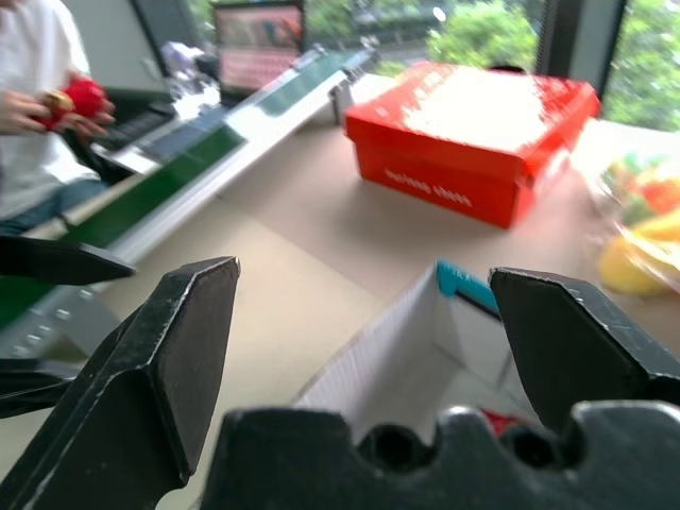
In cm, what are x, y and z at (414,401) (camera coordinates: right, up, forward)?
(5.2, -9.8, 28.2)

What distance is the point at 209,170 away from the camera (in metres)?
0.457

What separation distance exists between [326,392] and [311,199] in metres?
0.321

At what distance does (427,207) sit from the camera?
45.2cm

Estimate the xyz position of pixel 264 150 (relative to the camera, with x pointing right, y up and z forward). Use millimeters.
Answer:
(-89, 129, 516)

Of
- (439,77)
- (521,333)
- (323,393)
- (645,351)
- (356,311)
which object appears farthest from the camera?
(439,77)

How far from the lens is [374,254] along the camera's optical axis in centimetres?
41.5

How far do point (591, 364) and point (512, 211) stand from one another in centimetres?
34.6

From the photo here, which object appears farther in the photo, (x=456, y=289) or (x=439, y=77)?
(x=439, y=77)

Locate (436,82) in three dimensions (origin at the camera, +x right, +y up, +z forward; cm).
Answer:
(11.8, 20.6, 49.7)

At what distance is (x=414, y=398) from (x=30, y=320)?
0.964ft

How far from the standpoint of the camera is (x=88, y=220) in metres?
0.420

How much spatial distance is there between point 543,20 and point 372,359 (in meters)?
0.736

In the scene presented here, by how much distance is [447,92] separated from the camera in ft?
1.531

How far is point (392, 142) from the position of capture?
0.447 metres

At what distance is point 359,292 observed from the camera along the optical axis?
0.382 meters

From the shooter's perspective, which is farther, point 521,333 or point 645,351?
point 521,333

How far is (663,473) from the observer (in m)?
0.044

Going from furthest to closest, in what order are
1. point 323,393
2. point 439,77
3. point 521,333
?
point 439,77 > point 323,393 > point 521,333

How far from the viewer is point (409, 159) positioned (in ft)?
1.457

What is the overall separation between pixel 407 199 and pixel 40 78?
34.31 inches

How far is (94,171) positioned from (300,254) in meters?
0.719

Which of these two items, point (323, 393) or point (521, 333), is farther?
point (323, 393)
